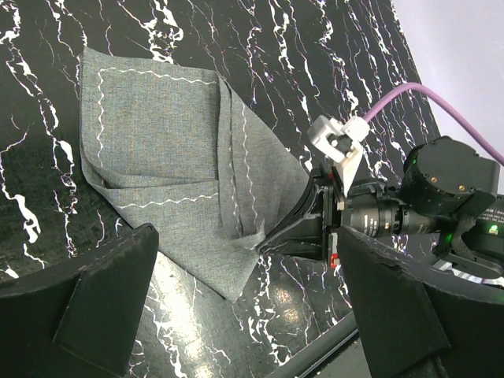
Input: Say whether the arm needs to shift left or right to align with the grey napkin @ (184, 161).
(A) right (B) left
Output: B
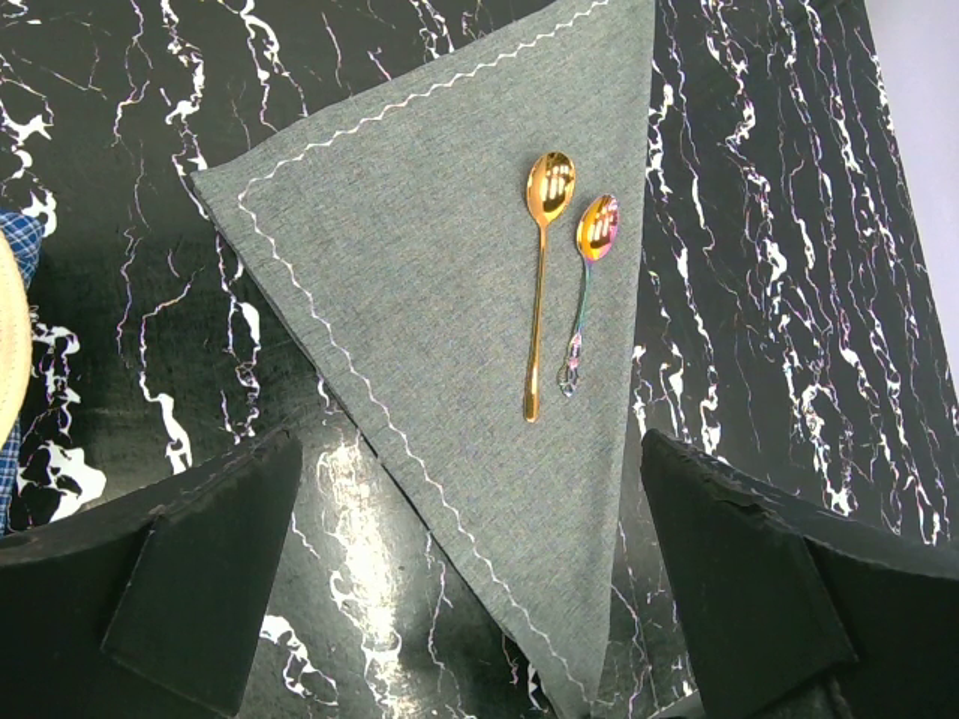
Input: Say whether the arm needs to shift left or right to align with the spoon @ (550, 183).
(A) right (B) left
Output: A
